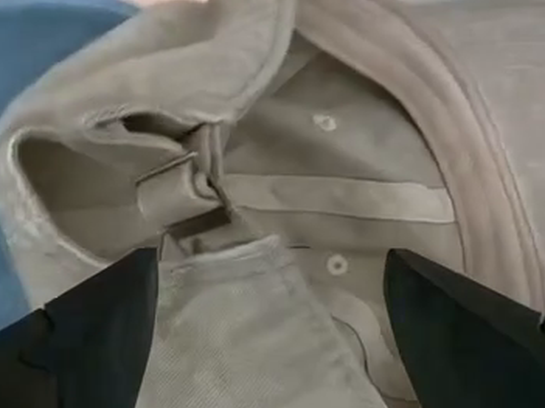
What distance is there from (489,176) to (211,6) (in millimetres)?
129

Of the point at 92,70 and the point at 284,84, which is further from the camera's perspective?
the point at 284,84

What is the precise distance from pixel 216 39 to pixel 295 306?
7.4 centimetres

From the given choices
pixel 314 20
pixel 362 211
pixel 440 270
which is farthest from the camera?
pixel 362 211

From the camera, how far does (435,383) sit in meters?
0.081

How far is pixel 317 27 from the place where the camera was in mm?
180

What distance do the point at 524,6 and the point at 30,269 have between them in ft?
0.683

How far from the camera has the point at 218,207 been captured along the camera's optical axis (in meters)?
0.115

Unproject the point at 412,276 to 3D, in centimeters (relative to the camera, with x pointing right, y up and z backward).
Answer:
(2.5, -1.3, -9.5)

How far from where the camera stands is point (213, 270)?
0.406 feet

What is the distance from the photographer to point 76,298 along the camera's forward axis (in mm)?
76

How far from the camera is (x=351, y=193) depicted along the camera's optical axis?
0.209 meters

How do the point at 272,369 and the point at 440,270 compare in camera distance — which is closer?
the point at 440,270

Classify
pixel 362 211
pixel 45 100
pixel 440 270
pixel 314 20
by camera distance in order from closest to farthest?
pixel 440 270
pixel 45 100
pixel 314 20
pixel 362 211

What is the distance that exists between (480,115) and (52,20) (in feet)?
0.545

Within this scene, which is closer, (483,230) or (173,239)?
(173,239)

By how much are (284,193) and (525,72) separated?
0.114 metres

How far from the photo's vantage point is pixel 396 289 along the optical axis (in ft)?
0.300

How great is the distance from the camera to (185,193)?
11.0cm

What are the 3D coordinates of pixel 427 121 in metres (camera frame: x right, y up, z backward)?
(0.060, 0.033, -0.205)

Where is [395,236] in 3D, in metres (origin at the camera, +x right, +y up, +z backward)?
(0.049, -0.013, -0.213)

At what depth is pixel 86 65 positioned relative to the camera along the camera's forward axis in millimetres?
138

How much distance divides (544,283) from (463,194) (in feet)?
0.154
